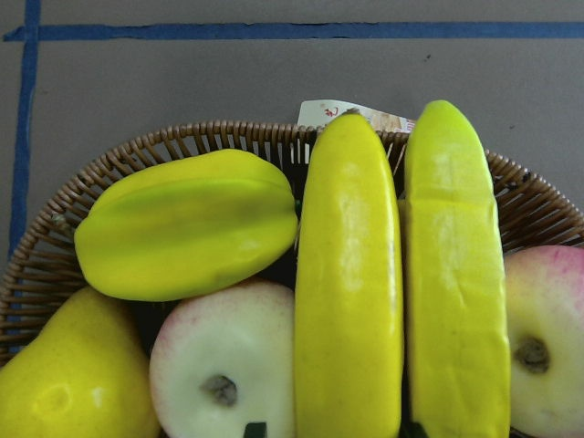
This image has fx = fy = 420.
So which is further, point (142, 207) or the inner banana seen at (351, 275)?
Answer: point (142, 207)
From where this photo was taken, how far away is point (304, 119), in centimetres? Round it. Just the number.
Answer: 25
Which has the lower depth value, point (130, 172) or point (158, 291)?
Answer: point (158, 291)
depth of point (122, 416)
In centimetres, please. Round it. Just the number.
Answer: 17
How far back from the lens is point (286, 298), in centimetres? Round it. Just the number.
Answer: 17
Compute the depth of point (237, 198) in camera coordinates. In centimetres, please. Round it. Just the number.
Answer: 18
